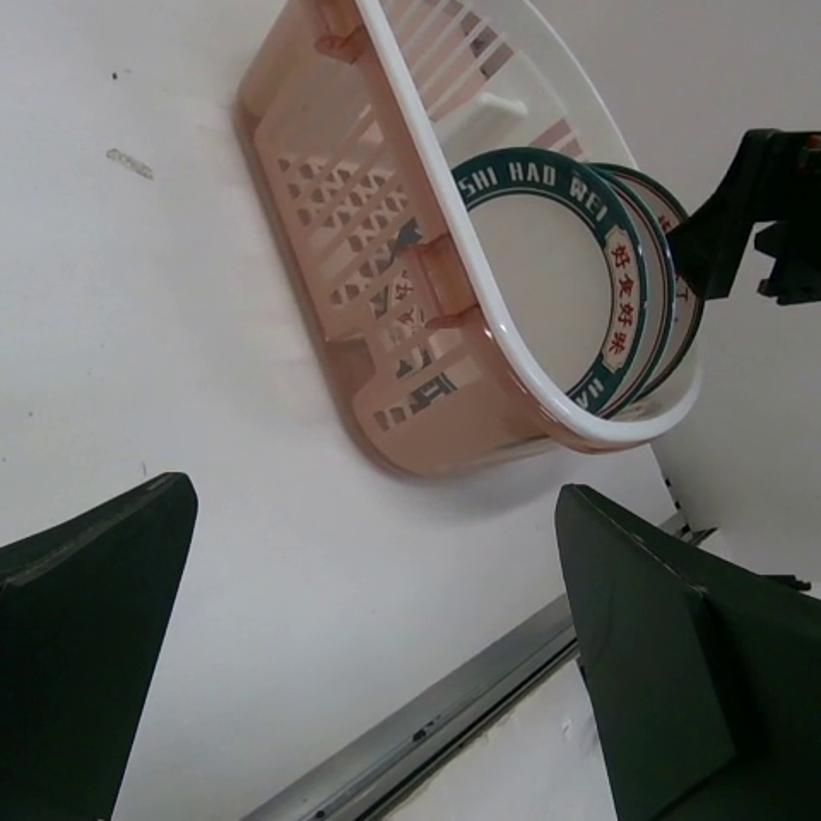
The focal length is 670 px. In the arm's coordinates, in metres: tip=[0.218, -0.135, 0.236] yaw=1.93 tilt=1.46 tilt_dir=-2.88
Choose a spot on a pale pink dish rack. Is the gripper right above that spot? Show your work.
Pale pink dish rack: at (354, 84)
Spot straight below the gripper: (44, 648)
Offset right in the image ≈ 0.051 m
Offset up in the image ≈ 0.312 m
Image right, in the arm's axes = (cos(yaw), sin(yaw)) = (cos(1.93), sin(1.93)) = (-0.352, 0.936)
Image up, in the arm's axes = (-sin(yaw), cos(yaw)) = (-0.936, -0.352)
Move = offset right * image right + offset up * image up = 0.051 * (-0.352, 0.936) + 0.312 * (-0.936, -0.352) = (-0.310, -0.062) m
Goal = tip + move = (0.218, -0.135) + (-0.310, -0.062) = (-0.092, -0.197) m
Distance to move = sqrt((-0.310)^2 + (-0.062)^2) = 0.316 m
Lined up (within 0.02 m)? 0.316 >= 0.02, so no
